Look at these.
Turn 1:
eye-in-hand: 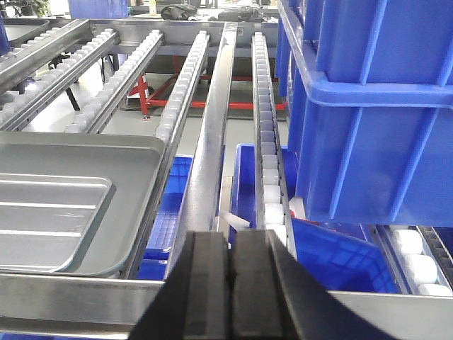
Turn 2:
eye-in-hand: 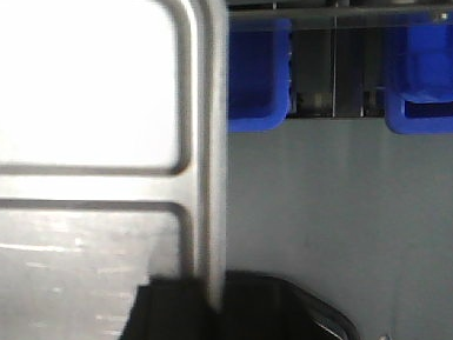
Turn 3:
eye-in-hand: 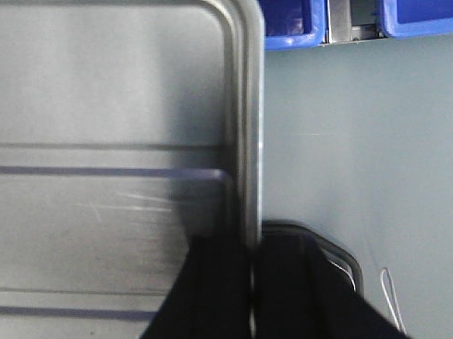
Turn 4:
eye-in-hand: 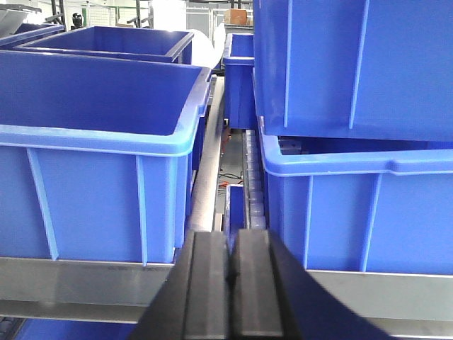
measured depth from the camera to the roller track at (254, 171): 66.9 centimeters
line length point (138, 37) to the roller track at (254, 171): 57.2 centimeters
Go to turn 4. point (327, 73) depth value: 34.1 centimeters
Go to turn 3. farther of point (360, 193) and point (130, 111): point (360, 193)
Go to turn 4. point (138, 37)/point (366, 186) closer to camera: point (366, 186)
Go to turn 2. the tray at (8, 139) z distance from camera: 12.1 centimeters
